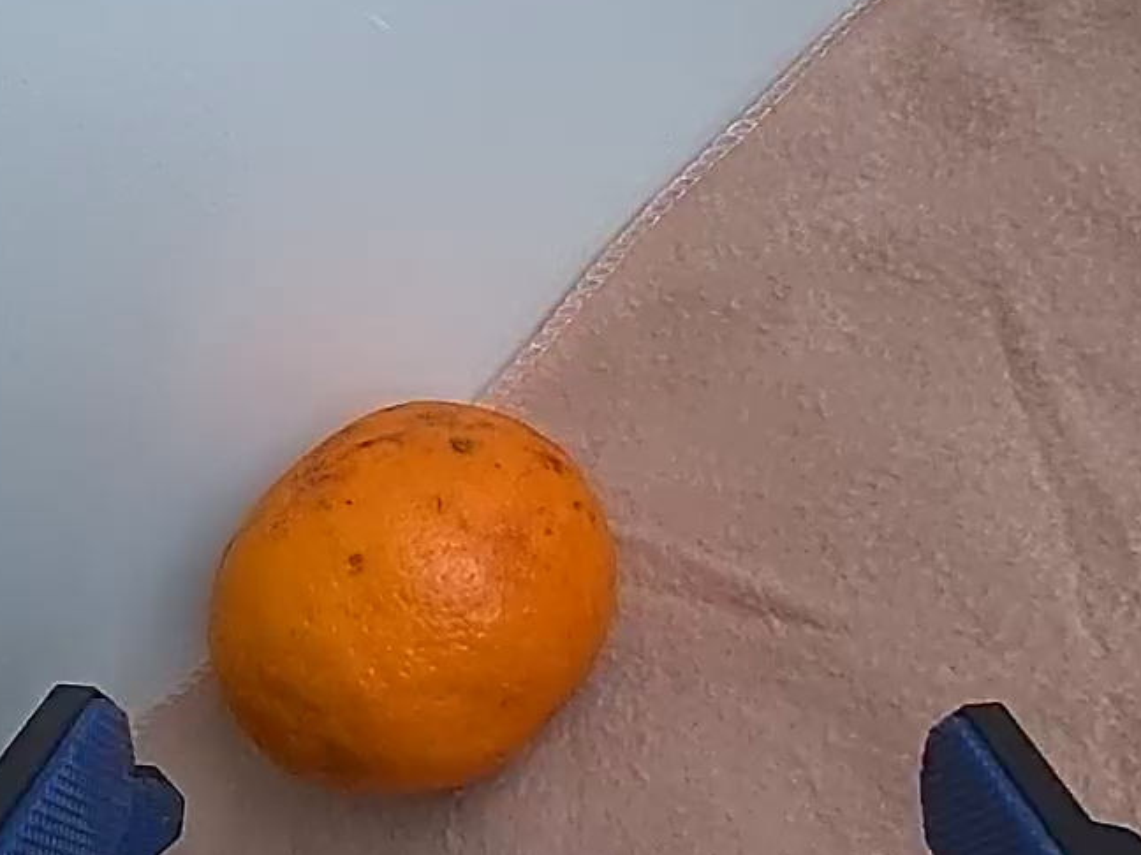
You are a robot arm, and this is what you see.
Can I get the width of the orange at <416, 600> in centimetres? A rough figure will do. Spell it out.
seven centimetres
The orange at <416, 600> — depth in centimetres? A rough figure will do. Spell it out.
sixteen centimetres
